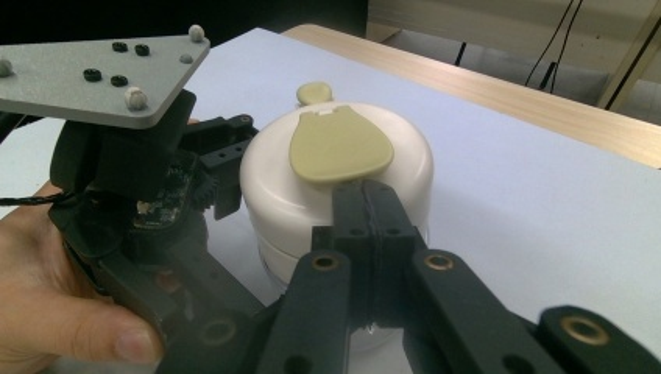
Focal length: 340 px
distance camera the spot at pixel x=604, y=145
approximately 322 mm
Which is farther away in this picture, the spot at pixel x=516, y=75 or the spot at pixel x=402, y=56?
the spot at pixel x=516, y=75
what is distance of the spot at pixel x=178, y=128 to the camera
approximately 114 mm
